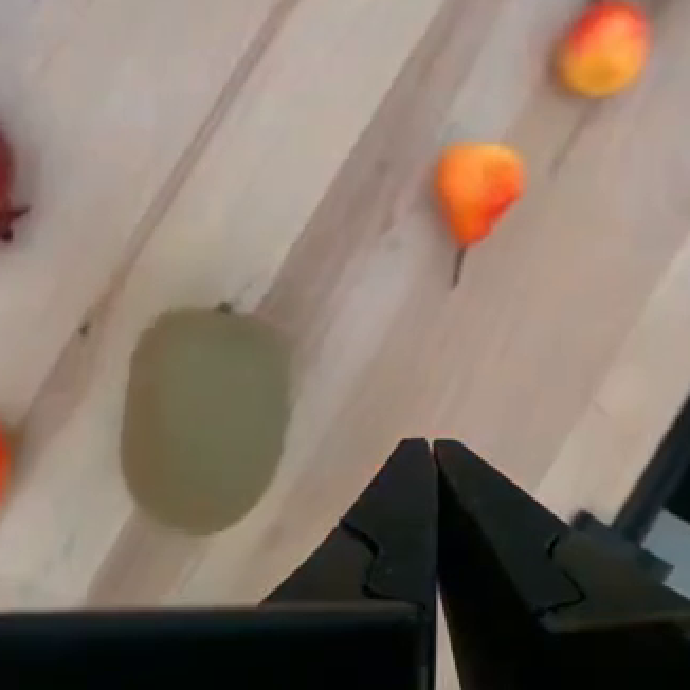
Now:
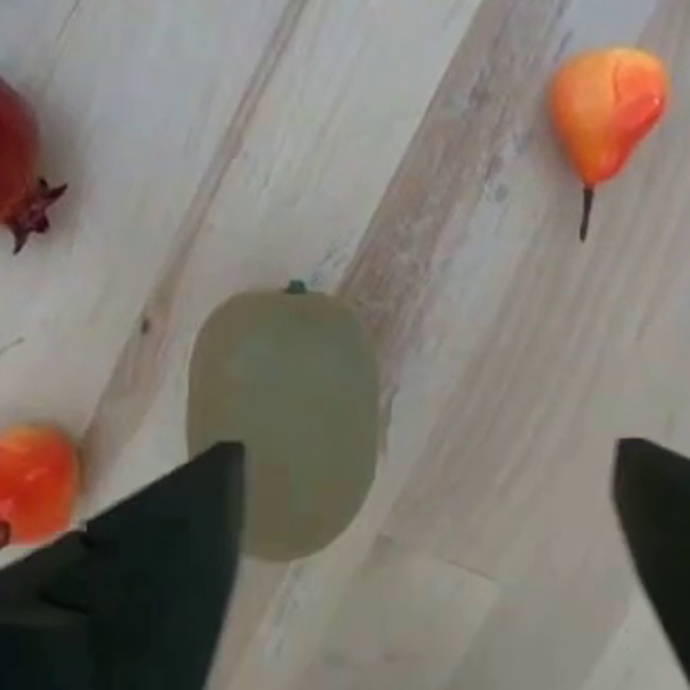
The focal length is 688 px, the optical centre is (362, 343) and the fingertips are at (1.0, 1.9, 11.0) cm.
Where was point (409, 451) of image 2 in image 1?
[305, 450]
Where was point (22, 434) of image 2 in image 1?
out of view
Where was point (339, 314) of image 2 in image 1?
[262, 333]
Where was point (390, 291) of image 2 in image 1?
[299, 315]
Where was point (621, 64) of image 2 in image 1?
[489, 156]
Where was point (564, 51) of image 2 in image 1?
[449, 137]
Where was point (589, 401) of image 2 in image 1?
[454, 414]
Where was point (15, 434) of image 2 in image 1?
out of view
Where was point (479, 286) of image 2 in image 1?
[371, 317]
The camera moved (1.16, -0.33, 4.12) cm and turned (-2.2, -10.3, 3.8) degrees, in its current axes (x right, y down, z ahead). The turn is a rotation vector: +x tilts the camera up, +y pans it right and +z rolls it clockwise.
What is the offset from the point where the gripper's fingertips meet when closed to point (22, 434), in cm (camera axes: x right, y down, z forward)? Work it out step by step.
Same point in image 1: out of view, so can't triangulate
Depth: about 18.6 cm
Right of the camera = (x - centre x) * depth / focal length = (22 - 362) * 18.6 / 688 = -9.2 cm
Down from the camera = (y - centre y) * depth / focal length = (434 - 343) * 18.6 / 688 = 2.5 cm
From the fingertips = (right, down, depth) - fingertips = (-9.2, 2.5, 18.6) - (1.0, 1.9, 11.0) = (-10.2, 0.6, 7.6) cm
Between the fingers? no
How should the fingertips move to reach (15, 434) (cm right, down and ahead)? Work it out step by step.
Same point in image 1: out of view, so can't triangulate
Depth: about 18.6 cm
Right of the camera = (x - centre x) * depth / focal length = (15 - 362) * 18.6 / 688 = -9.4 cm
Down from the camera = (y - centre y) * depth / focal length = (434 - 343) * 18.6 / 688 = 2.5 cm
From the fingertips = (right, down, depth) - fingertips = (-9.4, 2.5, 18.6) - (1.0, 1.9, 11.0) = (-10.4, 0.6, 7.6) cm
Between the fingers? no
